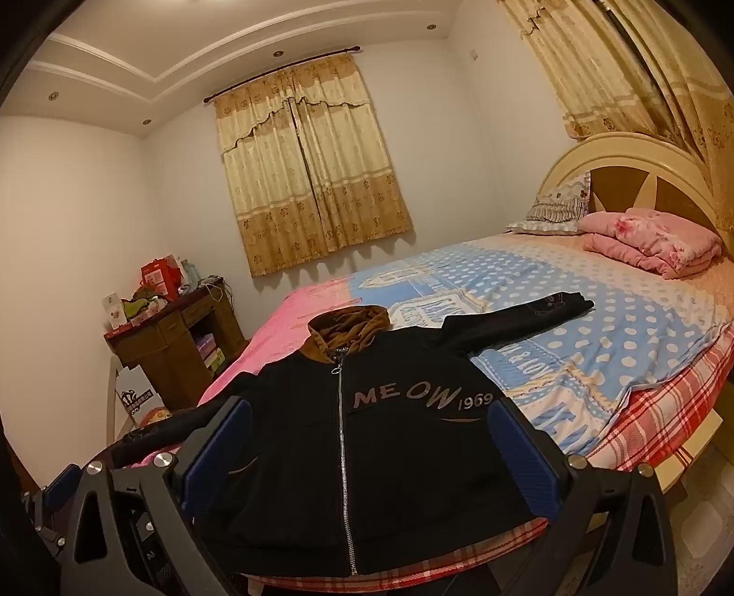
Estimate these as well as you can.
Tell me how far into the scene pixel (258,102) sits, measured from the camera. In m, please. 2.014
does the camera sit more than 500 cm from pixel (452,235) no
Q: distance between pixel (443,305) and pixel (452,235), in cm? 181.9
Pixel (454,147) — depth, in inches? 87.6
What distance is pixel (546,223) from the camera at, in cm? 136.0
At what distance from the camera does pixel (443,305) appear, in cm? 79.8
